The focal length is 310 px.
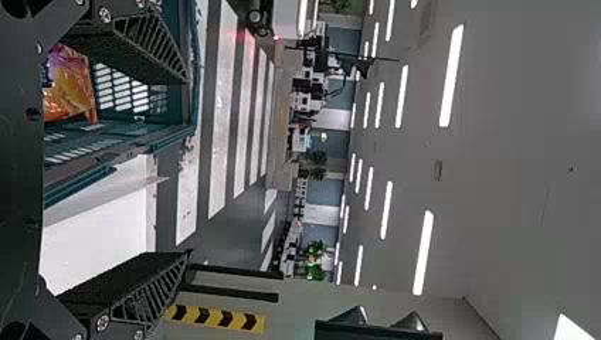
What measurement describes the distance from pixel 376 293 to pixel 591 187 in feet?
6.339

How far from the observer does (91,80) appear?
0.434m

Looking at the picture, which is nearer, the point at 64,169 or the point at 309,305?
the point at 64,169

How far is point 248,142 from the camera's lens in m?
4.736

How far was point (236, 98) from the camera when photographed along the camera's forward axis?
12.459 ft

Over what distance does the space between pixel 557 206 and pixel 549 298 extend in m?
0.611

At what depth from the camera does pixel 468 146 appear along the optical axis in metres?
3.313

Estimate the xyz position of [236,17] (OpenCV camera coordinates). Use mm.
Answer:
(-724, -1692, 3425)

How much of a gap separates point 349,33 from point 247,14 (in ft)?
33.307

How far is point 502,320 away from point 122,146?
305.4 centimetres

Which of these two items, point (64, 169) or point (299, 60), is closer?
point (64, 169)

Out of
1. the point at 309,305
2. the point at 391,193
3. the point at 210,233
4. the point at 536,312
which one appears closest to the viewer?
the point at 536,312

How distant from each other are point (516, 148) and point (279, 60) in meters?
4.762

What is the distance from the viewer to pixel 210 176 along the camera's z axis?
317.0 centimetres

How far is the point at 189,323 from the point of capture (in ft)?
8.080

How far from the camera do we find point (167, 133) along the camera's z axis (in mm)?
381

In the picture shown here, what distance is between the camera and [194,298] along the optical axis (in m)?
2.568

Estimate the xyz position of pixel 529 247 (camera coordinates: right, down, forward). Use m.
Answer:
(1.685, 0.581, 2.244)

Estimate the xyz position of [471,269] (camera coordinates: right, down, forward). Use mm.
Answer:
(1660, 989, 2971)

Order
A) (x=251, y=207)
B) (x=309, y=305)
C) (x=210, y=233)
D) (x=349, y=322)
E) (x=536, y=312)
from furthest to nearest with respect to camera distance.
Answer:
(x=251, y=207), (x=210, y=233), (x=309, y=305), (x=536, y=312), (x=349, y=322)

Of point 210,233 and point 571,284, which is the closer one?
point 571,284

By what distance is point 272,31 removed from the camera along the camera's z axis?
4.166 meters

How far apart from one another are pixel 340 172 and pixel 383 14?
656.6 centimetres
